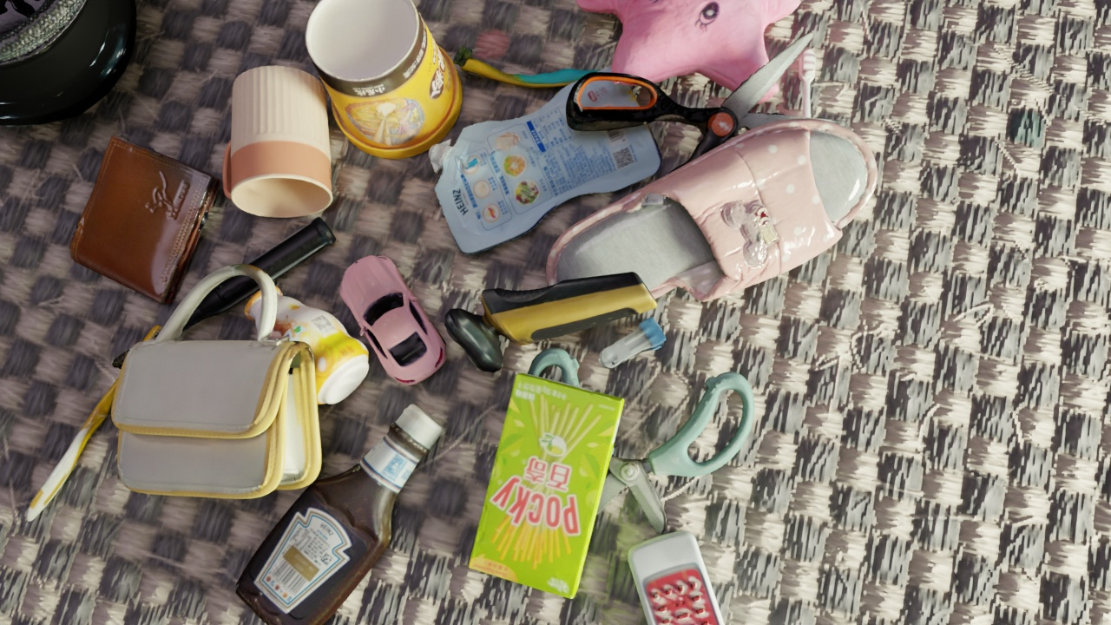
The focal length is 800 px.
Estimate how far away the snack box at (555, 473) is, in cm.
61.3
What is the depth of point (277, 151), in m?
0.656
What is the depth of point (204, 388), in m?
0.587
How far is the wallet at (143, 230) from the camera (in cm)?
70.5
